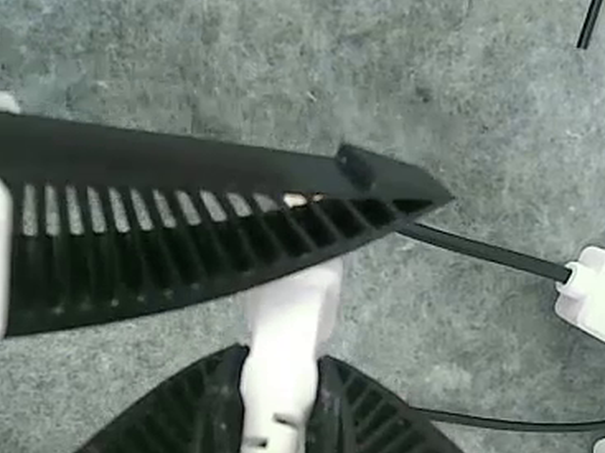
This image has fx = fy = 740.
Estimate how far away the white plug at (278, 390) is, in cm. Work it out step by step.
Physical size ≈ 1.1 cm
Edge pixels: (241, 384), (316, 398)
Size in the image = √((316 − 241)² + (398 − 384)²) = 76 px
Distance from the camera = focal length × physical size / size in the image = 740 × 1.1 / 76 = 10.7 cm
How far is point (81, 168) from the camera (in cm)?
10.0
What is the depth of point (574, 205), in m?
0.265
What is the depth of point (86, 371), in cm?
25.7
